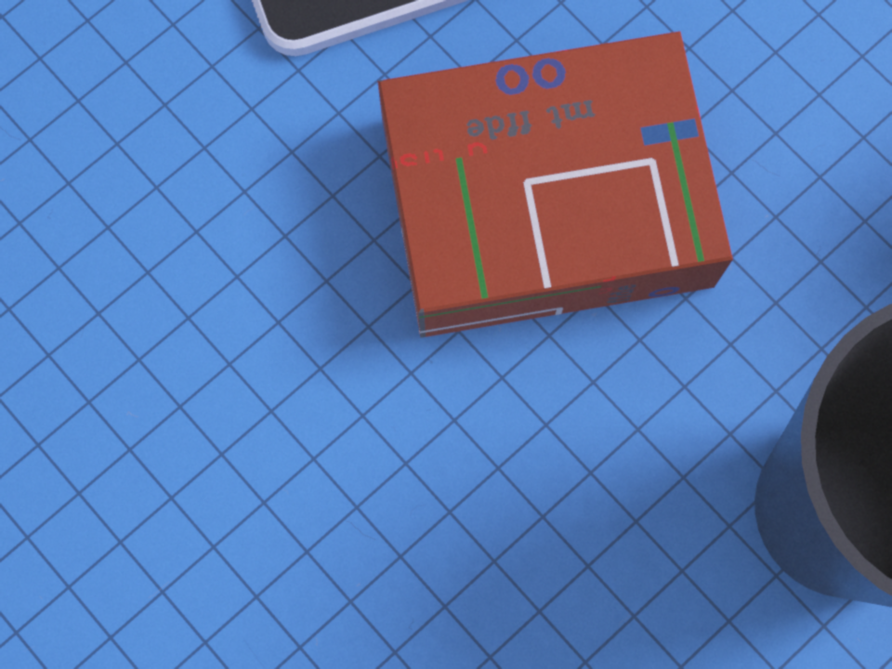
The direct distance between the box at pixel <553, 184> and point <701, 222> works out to 4.1 centimeters.
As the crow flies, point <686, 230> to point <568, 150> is 3.9 centimeters.
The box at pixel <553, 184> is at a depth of 39.9 centimeters.
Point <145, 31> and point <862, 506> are 25.0 centimeters apart.
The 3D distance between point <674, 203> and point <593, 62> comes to 4.6 centimeters.
